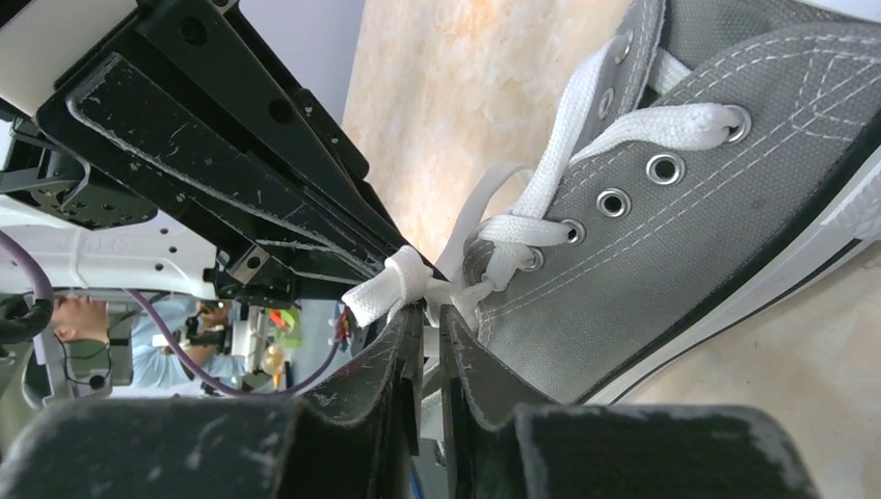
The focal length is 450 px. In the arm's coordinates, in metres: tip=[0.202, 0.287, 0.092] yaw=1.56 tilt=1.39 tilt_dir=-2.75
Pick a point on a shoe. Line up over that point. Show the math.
Shoe: pixel (698, 203)
Where the gripper would land: (505, 319)
Gap right in the image ≈ 0.071 m
Gap up in the image ≈ 0.022 m
Image right, in the arm's axes = (cos(yaw), sin(yaw)) = (cos(1.56), sin(1.56)) = (0.011, 1.000)
Image up, in the arm's axes = (-sin(yaw), cos(yaw)) = (-1.000, 0.011)
Move = gap right · image right + gap up · image up = 0.071 · (0.011, 1.000) + 0.022 · (-1.000, 0.011) = (-0.021, 0.071) m
Target = tip + move = (0.202, 0.287) + (-0.021, 0.071) = (0.181, 0.358) m
Length of the move = √((-0.021)² + 0.071²) = 0.074 m
Lined up before the move (within 0.02 m)? 0.074 ≥ 0.02, so no
